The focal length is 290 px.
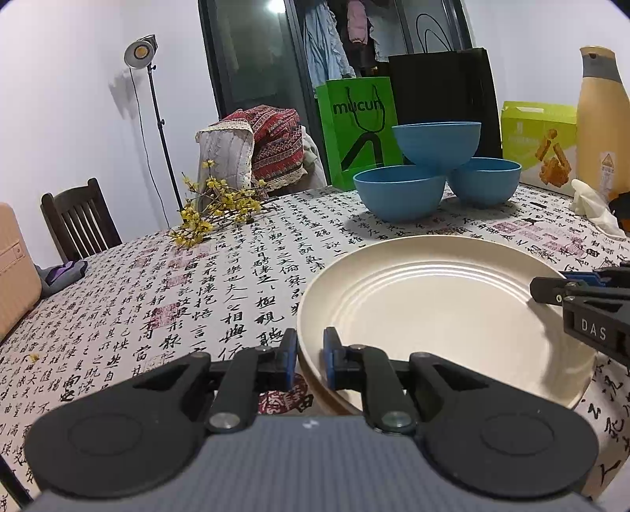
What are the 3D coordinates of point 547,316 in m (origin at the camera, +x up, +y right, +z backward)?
(-0.040, 0.176, -0.165)

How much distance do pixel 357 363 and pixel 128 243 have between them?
79.6 centimetres

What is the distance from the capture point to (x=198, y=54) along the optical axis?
5.152 feet

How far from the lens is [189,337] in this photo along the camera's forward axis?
27.2cm

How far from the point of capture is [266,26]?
170.3cm

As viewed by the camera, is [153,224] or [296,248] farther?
[153,224]

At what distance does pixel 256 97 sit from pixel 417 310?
2191 millimetres

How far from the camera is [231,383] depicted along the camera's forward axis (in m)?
0.07

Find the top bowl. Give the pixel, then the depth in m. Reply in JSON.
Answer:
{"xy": [437, 143], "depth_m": 0.378}

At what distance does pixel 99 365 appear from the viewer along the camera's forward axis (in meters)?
0.24

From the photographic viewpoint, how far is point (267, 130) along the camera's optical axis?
1138mm

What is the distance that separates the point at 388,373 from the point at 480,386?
0.095ft

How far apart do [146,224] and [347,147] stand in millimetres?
1505

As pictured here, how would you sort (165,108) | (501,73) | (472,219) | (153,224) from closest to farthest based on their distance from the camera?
(472,219) < (165,108) < (153,224) < (501,73)

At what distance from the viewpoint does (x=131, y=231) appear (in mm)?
1405

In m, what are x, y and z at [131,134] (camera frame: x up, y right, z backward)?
(0.850, -1.208, -1.564)

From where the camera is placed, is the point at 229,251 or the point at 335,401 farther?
the point at 229,251

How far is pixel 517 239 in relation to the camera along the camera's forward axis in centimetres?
32.8
